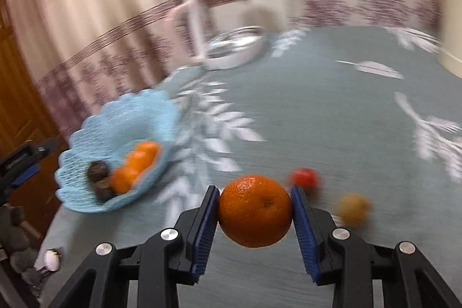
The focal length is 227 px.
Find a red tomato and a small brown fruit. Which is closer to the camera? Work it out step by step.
Red tomato: pixel (305, 178), depth ≈ 18.8 cm
Small brown fruit: pixel (353, 206), depth ≈ 15.3 cm
Depths: 15.3 < 18.8
Closer to the camera: small brown fruit
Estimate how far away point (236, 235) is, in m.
0.10
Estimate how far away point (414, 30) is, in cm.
37.0
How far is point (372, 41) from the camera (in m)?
0.38
